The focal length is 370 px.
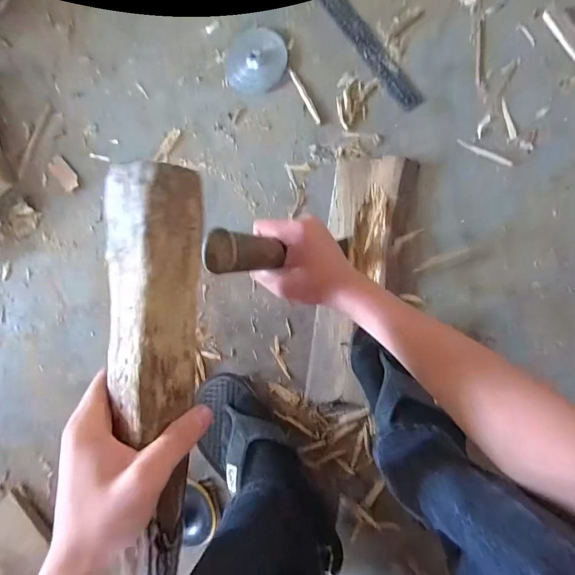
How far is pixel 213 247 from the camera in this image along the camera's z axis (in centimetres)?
28.0

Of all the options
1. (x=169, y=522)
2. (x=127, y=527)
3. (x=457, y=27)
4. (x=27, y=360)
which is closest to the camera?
(x=127, y=527)

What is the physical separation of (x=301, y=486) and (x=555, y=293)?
410 millimetres

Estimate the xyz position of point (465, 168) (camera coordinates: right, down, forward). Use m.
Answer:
(0.244, -0.163, 0.501)

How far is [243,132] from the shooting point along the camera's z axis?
544mm

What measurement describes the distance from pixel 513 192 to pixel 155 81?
549 millimetres

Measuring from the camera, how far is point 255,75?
54.3 centimetres

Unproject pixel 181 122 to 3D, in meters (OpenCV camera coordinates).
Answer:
(-0.162, -0.251, 0.558)

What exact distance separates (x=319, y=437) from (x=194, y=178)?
0.390 m

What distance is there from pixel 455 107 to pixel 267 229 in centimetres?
35.2

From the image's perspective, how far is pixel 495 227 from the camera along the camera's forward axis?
1.609ft

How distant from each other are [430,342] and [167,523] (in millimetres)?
238

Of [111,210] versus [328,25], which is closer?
[111,210]

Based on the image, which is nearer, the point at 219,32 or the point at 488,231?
the point at 488,231

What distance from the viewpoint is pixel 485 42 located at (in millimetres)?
506

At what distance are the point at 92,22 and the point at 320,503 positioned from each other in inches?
31.61

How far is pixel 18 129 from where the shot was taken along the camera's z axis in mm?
595

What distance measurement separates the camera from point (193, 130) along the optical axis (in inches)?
21.87

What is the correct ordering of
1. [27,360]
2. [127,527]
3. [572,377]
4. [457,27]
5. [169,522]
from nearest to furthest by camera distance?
[127,527] → [169,522] → [572,377] → [457,27] → [27,360]

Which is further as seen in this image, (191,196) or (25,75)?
(25,75)

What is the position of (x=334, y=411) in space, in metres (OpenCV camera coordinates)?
(0.065, 0.170, 0.502)

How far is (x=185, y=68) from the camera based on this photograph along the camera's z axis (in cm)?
56.4

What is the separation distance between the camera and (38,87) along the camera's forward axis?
59.8cm
